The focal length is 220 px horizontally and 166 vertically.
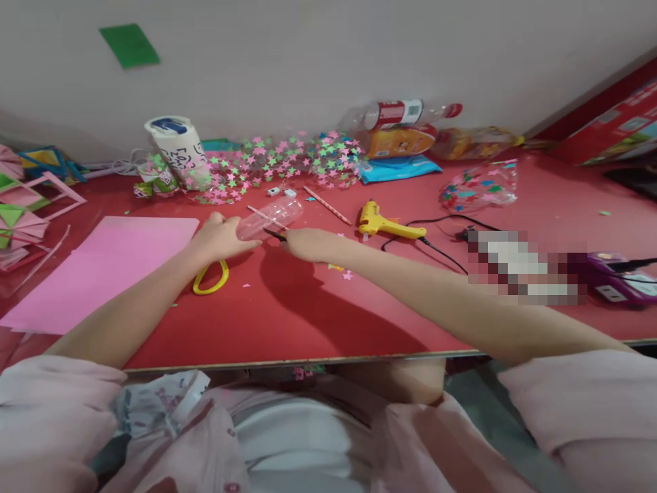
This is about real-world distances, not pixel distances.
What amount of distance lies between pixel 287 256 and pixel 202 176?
280 mm

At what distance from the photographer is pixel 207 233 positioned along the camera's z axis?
291 mm

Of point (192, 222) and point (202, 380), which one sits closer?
point (202, 380)

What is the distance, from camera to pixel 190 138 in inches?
13.81

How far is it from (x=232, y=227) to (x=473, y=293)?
29.8 centimetres

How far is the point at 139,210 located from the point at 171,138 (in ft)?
0.723

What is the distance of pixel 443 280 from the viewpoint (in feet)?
0.776

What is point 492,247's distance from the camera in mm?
478

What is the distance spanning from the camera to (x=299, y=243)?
306 mm

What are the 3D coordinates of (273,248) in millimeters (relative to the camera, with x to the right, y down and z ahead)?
(-101, 5, 387)

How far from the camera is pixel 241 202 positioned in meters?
0.467

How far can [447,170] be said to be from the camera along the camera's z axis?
2.054 feet

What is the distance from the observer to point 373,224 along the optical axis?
44.1 centimetres

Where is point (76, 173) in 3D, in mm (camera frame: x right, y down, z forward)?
(-626, -246, 393)

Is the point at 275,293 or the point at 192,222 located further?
the point at 192,222

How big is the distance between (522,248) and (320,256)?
360mm

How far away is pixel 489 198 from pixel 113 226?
2.409 feet

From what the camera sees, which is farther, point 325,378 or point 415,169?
point 415,169

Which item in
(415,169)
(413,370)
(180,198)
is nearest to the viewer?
(413,370)

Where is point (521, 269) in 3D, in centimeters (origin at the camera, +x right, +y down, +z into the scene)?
(30.1, 5.1, 46.2)

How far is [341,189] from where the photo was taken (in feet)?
1.748

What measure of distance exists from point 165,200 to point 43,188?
1.049 feet

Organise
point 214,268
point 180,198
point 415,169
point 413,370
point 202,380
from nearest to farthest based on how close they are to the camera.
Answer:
point 202,380
point 214,268
point 413,370
point 180,198
point 415,169
